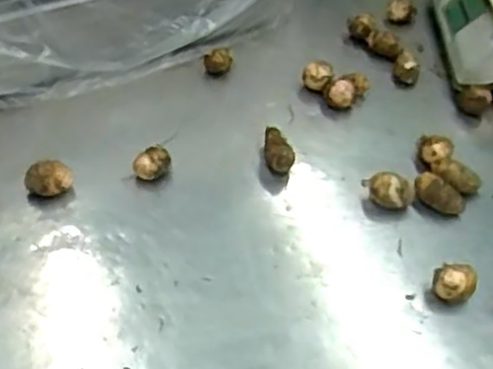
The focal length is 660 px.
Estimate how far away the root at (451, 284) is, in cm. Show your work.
Edge pixels: (431, 283), (476, 283)
True size ≈ 4.3 cm
Size in pixels = 476 - 431 = 45 px
Depth = focal length * true size / size in pixels = 660 * 4.3 / 45 = 63.1 cm
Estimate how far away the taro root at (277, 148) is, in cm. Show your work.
Edge pixels: (278, 128), (278, 175)
True size ≈ 5.5 cm
Size in pixels = 175 - 128 = 47 px
Depth = focal length * true size / size in pixels = 660 * 5.5 / 47 = 77.2 cm
